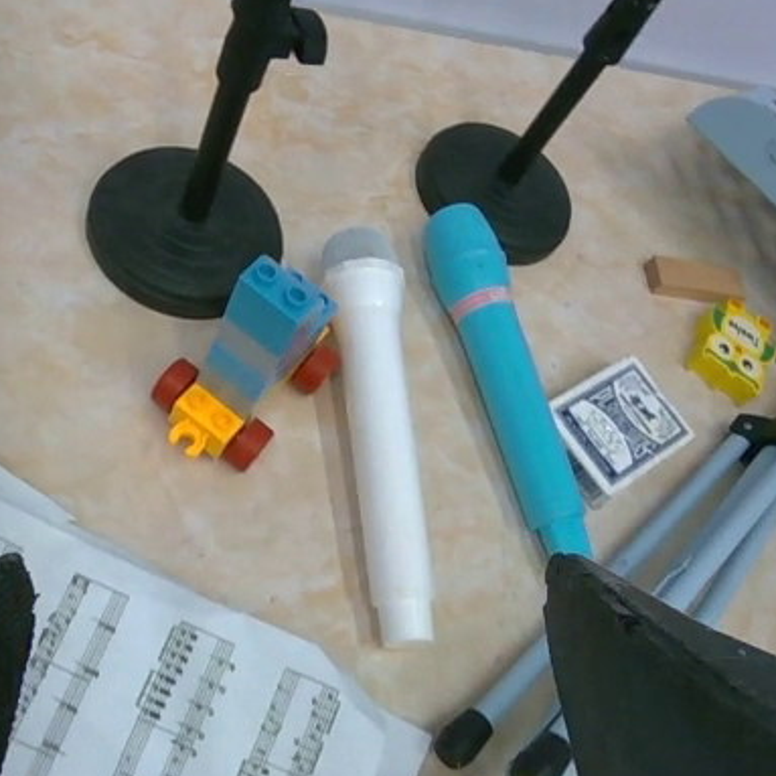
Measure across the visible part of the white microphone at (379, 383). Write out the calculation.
Physical size ≈ 22.7 cm
Endpoints: (355, 227), (419, 640)
Size in the image = √((419 - 355)² + (640 - 227)²) = 418 px
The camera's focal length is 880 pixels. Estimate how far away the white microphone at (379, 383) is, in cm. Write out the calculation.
Depth = focal length × physical size / size in the image = 880 × 22.7 / 418 = 47.8 cm
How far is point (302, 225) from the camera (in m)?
0.54
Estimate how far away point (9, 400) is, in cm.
42.7
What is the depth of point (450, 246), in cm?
51.3
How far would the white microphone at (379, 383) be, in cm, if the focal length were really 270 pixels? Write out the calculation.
Depth = focal length × physical size / size in the image = 270 × 22.7 / 418 = 14.7 cm
